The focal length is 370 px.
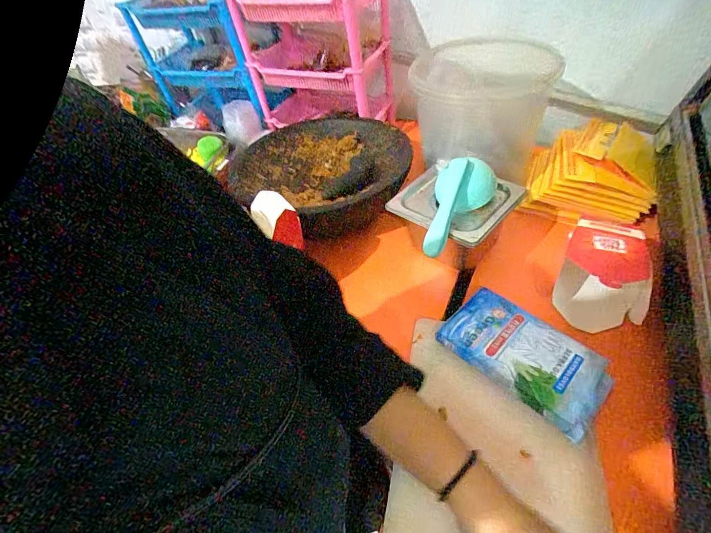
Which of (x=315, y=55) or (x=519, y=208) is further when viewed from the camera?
(x=315, y=55)

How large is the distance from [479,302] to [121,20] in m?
1.344

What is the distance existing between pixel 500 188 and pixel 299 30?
735 mm

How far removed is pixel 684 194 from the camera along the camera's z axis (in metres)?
0.582

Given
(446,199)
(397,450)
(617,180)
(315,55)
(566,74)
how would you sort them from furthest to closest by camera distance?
(315,55) > (566,74) > (617,180) > (446,199) > (397,450)

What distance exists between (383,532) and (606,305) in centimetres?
44.5

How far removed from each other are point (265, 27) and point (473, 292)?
0.944m

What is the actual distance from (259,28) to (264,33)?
21 millimetres

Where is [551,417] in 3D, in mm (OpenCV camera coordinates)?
(235, 179, 431)

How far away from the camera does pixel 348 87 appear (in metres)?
0.809

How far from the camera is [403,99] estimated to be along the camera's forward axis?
41.92 inches

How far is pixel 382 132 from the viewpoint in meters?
0.789

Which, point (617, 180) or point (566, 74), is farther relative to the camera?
point (566, 74)

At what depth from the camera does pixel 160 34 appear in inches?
43.95

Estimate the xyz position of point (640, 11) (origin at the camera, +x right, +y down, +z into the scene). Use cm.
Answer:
(50.1, -44.7, 62.0)

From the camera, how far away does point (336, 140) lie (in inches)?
32.72

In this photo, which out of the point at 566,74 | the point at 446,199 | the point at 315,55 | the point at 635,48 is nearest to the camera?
the point at 446,199

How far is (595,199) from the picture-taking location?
0.650 meters

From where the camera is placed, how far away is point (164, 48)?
113.5cm

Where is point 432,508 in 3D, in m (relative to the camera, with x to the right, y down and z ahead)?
(0.083, 0.257, 0.389)

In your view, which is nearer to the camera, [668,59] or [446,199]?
[446,199]

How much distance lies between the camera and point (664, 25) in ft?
2.174

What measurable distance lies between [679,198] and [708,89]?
207 mm
